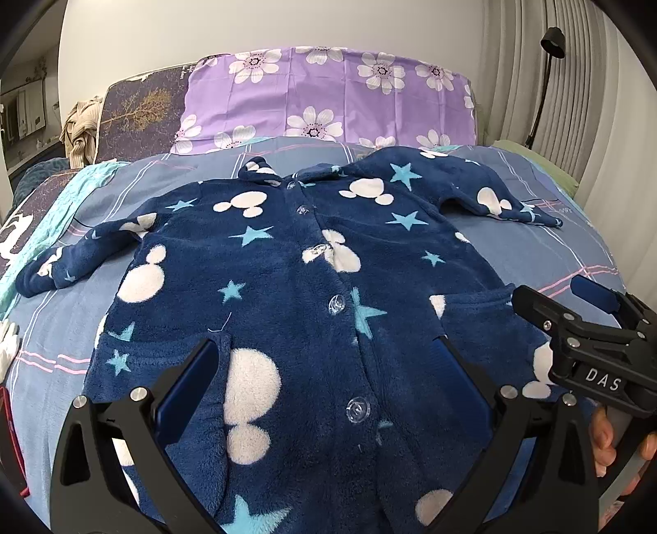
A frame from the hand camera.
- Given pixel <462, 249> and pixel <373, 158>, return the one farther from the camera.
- Pixel <373, 158>
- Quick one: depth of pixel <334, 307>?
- Approximately 0.203 meters
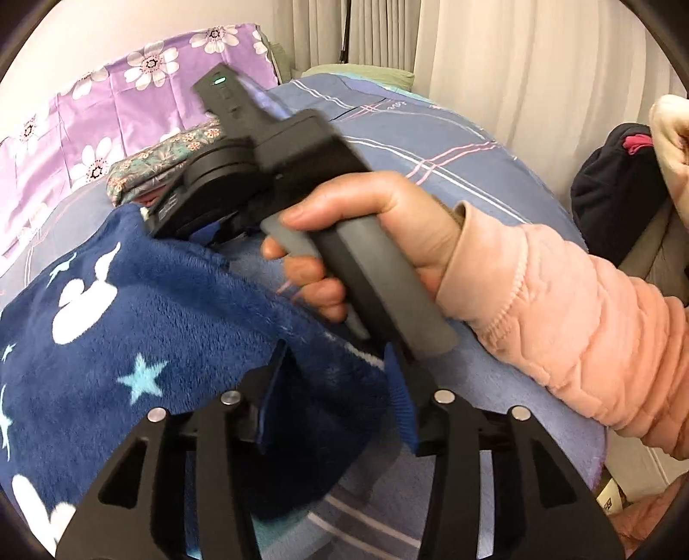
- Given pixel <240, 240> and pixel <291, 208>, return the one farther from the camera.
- Pixel <240, 240>
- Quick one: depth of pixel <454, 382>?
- Approximately 0.150 meters
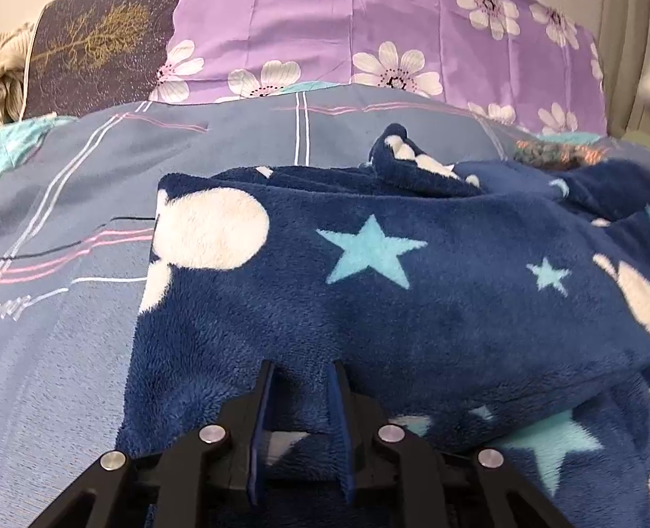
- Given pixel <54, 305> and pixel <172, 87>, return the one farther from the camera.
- Pixel <172, 87>
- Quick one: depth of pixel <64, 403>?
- Approximately 0.109 meters
